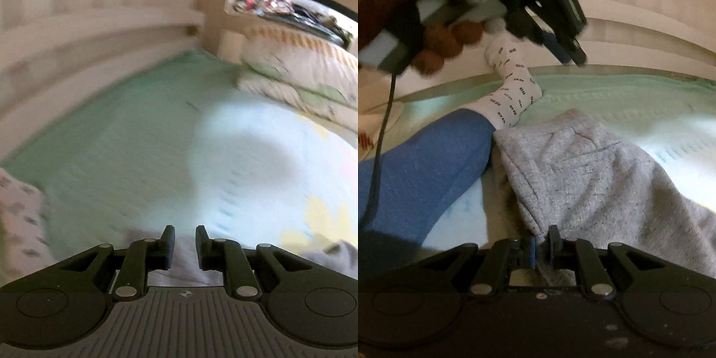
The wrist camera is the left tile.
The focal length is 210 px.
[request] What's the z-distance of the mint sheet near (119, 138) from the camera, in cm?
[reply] From the viewpoint of this photo, the mint sheet near (119, 138) is 42.8cm away.
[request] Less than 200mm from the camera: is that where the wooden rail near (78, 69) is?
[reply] Nope
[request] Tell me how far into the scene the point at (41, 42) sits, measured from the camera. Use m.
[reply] The z-distance from the camera to the point at (41, 42) is 0.278m.
